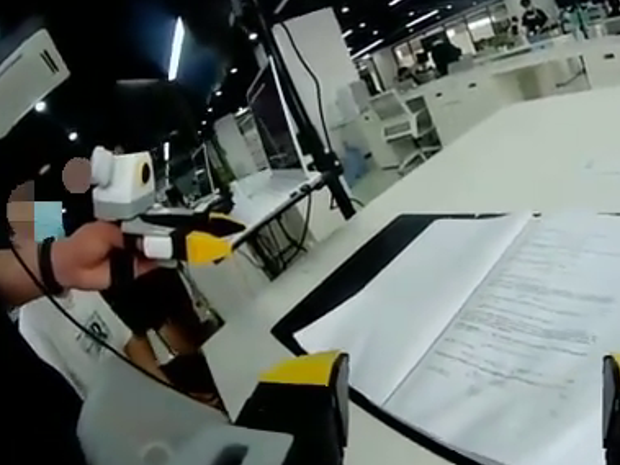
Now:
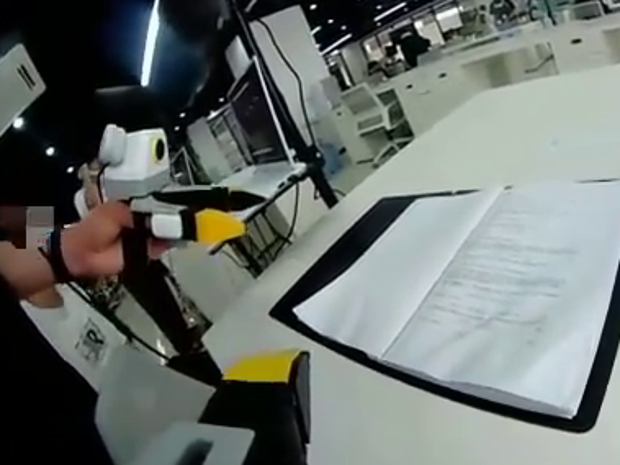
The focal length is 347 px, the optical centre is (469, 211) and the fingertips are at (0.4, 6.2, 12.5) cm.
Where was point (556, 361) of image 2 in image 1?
[582, 437]
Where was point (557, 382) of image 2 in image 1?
[579, 462]
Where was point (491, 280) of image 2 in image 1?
[512, 328]
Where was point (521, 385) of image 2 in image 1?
[538, 461]
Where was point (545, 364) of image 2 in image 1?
[569, 439]
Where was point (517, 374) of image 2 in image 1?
[536, 447]
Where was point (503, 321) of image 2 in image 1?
[522, 381]
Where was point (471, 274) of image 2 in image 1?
[489, 318]
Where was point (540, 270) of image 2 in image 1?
[568, 321]
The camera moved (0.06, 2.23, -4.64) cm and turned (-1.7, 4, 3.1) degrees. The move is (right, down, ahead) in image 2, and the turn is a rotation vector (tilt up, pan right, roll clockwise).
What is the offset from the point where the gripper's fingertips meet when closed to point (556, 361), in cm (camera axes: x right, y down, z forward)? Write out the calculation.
Same point in image 1: (582, 437)
Lens distortion: too large to triangulate
Estimated depth: about 23.0 cm
Right of the camera: about 6.3 cm
Down from the camera: about 10.9 cm
From the fingertips = (right, down, depth) - fingertips = (6.3, 10.9, 23.0) - (0.4, 6.2, 12.5) = (5.9, 4.7, 10.5) cm
Between the fingers? no
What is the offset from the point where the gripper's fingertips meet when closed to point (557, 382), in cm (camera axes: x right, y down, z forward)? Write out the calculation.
Same point in image 1: (579, 462)
Lens distortion: too large to triangulate
Estimated depth: about 21.5 cm
Right of the camera: about 6.1 cm
Down from the camera: about 11.9 cm
From the fingertips = (right, down, depth) - fingertips = (6.1, 11.9, 21.5) - (0.4, 6.2, 12.5) = (5.7, 5.7, 9.0) cm
Between the fingers? no
